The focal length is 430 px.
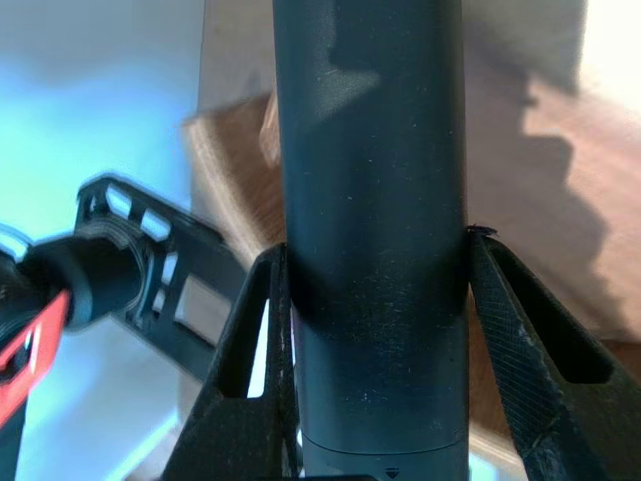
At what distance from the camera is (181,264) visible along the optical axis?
0.41m

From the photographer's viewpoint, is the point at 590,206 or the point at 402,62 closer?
the point at 402,62

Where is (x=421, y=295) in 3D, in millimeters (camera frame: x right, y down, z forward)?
(24, 13, 103)

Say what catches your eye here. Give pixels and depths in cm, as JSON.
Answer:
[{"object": "black cylinder", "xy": [369, 134], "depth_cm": 9.8}]

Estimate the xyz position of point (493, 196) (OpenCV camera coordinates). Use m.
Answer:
(0.105, -0.027, 0.264)

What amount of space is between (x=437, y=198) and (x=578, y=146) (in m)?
0.17

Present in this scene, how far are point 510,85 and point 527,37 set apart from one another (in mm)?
24

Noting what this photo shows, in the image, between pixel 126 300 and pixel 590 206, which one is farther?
pixel 126 300

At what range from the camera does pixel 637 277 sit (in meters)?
0.24

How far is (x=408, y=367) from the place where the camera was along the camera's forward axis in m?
0.10

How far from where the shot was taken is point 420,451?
0.11 meters

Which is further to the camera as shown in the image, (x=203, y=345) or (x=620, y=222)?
(x=203, y=345)

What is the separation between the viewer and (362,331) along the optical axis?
10.3 centimetres

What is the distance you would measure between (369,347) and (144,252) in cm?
34.3

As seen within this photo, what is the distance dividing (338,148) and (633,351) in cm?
25.5

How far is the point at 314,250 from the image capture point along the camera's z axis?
0.10m

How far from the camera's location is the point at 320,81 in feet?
0.32

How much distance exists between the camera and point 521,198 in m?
0.26
